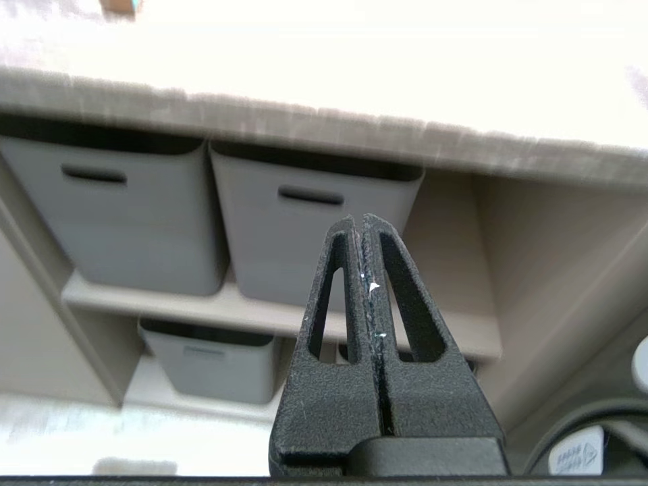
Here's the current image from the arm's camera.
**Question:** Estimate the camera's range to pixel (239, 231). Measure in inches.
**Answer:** 23.3

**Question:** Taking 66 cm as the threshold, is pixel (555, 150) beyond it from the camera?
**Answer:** No.

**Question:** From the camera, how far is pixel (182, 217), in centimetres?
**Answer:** 56.7

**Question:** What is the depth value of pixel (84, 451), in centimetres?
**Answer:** 97.0

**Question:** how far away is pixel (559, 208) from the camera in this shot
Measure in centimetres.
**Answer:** 58.4

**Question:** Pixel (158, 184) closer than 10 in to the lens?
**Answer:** No.

